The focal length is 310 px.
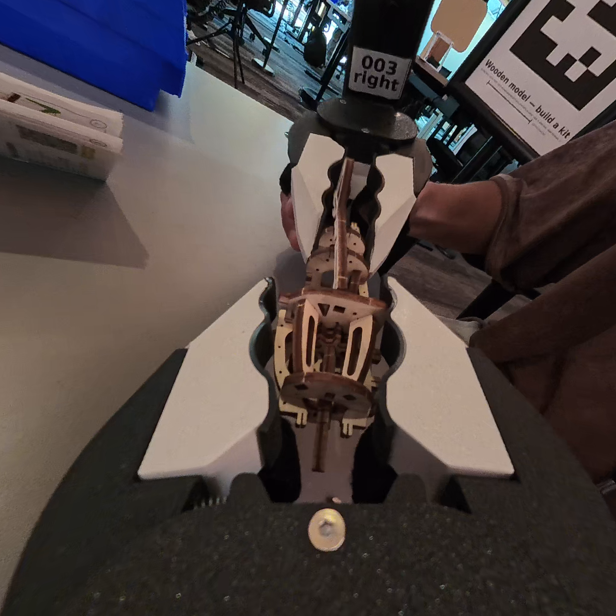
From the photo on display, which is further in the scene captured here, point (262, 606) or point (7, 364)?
point (7, 364)

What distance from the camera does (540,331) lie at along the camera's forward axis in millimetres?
321

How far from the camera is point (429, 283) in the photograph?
2.06 m

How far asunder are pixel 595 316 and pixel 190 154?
421 mm

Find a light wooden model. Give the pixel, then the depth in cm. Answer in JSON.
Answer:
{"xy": [330, 344], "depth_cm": 11.0}

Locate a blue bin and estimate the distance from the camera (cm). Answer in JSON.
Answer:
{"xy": [73, 14], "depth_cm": 25.9}

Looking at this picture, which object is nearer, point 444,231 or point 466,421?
point 466,421

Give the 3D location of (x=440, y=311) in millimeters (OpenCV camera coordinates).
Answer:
(822, 20, 1869)

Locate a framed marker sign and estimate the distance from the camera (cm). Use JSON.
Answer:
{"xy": [563, 43], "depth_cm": 42.8}

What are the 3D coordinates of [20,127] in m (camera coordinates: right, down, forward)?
(-0.126, -0.080, 0.149)

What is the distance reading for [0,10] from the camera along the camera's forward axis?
0.25 meters

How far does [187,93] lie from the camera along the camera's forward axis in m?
0.39

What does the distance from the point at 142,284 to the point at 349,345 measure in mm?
143

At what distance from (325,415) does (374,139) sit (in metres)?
0.18

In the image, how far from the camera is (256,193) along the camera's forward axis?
0.33 m

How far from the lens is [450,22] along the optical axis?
6.130ft

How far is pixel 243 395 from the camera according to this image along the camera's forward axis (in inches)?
3.11

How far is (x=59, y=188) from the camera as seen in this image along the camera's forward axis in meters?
0.21

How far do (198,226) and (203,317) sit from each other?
0.09 metres
